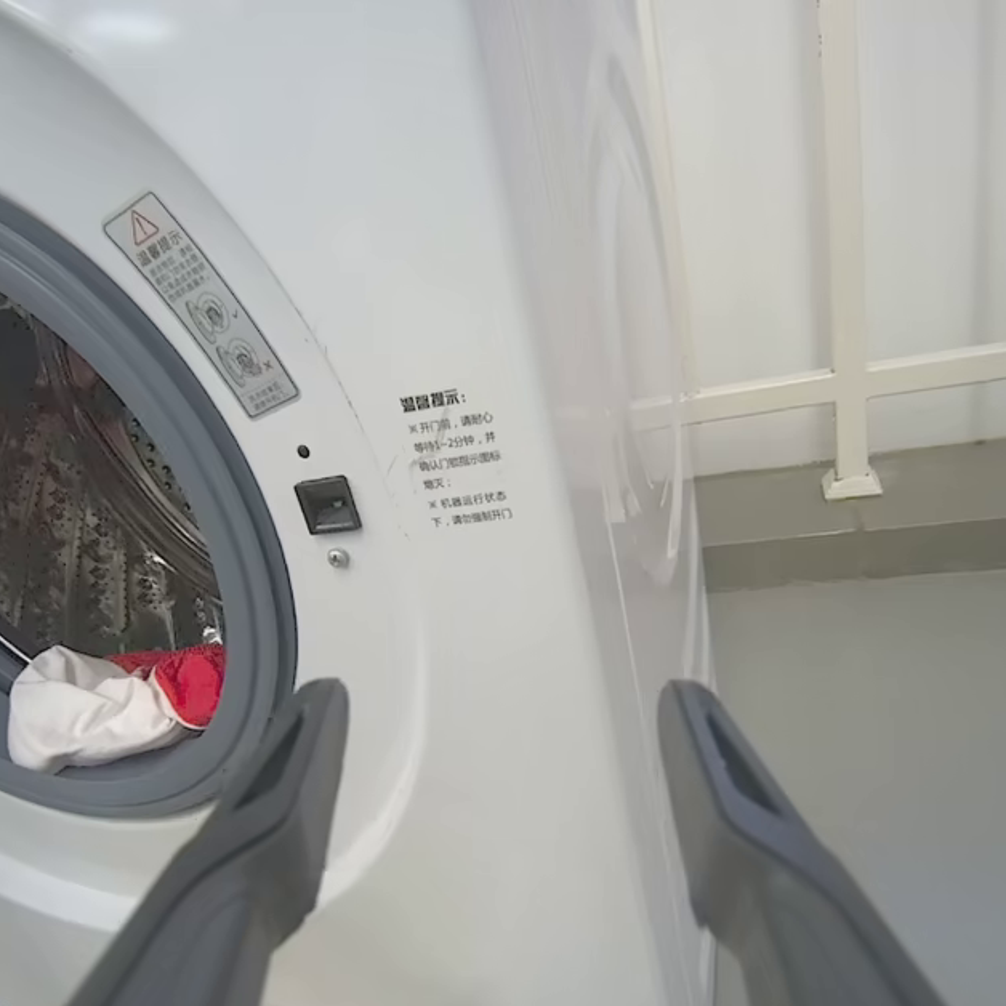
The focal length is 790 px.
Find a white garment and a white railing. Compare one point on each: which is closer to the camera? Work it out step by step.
White garment: at (90, 715), depth ≈ 44.2 cm
White railing: at (716, 398), depth ≈ 99.0 cm
Compare the depths: 44.2 < 99.0
Closer: white garment
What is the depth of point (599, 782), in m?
0.296
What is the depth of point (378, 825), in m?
0.350
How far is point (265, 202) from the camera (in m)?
0.229
